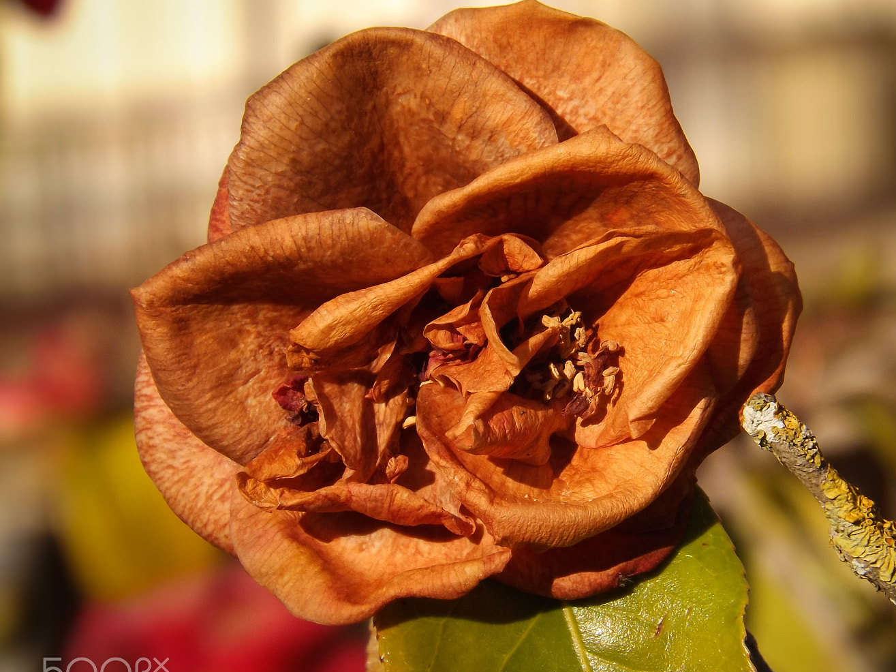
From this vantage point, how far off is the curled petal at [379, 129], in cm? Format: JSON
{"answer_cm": 13.0}
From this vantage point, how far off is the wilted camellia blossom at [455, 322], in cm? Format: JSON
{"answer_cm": 12.9}
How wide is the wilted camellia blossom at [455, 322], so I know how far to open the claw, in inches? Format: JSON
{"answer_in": 2.5}
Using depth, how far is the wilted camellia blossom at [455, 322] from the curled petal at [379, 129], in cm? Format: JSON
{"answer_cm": 2.2}
